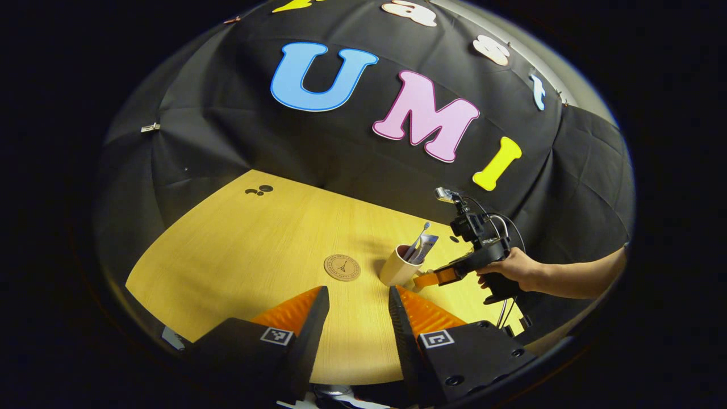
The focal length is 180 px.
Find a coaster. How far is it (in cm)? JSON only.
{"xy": [342, 267], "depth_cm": 40.8}
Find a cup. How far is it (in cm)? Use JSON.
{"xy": [398, 267], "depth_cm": 38.0}
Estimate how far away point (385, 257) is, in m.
0.50
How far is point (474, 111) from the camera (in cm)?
51.2
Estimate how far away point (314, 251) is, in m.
0.42
